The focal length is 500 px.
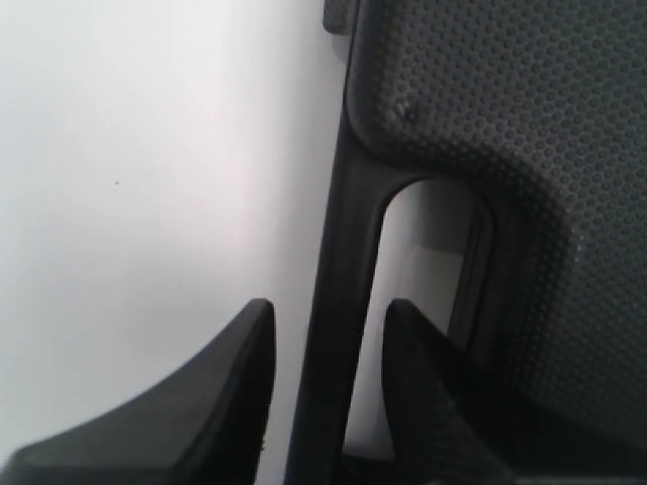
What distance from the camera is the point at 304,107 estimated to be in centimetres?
15.6

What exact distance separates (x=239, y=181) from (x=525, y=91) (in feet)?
0.319

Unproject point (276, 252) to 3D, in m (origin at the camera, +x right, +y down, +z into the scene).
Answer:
(-0.015, 0.010, 0.167)

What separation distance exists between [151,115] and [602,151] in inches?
5.05

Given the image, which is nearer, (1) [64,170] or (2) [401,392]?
(2) [401,392]

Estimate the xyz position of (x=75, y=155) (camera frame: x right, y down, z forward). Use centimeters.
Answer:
(-8.1, -2.2, 16.5)

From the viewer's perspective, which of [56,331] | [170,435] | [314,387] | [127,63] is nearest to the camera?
[170,435]

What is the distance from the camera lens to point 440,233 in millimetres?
160

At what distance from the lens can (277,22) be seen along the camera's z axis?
152 millimetres

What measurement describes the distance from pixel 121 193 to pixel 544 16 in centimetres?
13.4

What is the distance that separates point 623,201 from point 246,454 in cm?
8.1

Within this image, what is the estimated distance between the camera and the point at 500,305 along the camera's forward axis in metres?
0.111

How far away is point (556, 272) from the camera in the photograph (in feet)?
0.322

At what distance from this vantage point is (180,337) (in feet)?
0.574

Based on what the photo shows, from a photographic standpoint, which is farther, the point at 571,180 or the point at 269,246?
the point at 269,246

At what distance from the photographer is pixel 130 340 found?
6.95 inches

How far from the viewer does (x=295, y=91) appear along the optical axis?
155mm

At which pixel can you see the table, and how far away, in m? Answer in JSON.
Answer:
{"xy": [153, 152], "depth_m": 0.163}
